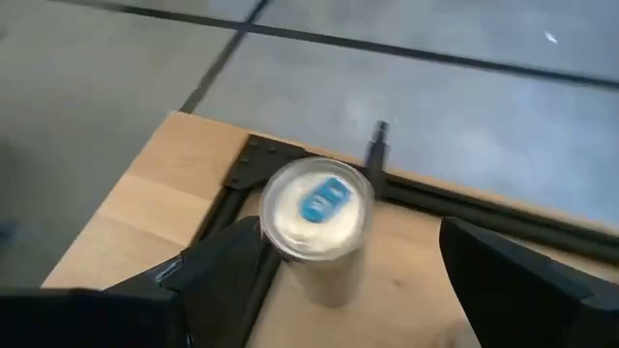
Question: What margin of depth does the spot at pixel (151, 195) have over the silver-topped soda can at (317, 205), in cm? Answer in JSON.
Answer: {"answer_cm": 16.7}

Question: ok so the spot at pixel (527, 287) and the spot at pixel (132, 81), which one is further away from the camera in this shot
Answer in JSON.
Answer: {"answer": "spot at pixel (132, 81)"}

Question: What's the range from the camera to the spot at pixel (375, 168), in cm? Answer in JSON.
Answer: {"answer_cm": 27.1}

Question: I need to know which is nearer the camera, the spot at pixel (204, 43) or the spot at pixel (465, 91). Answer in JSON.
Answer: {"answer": "spot at pixel (465, 91)"}

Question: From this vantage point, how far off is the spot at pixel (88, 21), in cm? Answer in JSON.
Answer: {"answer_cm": 196.1}

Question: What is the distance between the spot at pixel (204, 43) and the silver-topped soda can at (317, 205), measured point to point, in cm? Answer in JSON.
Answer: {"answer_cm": 189.2}

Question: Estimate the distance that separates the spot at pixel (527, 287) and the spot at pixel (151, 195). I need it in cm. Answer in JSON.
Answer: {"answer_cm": 32.5}

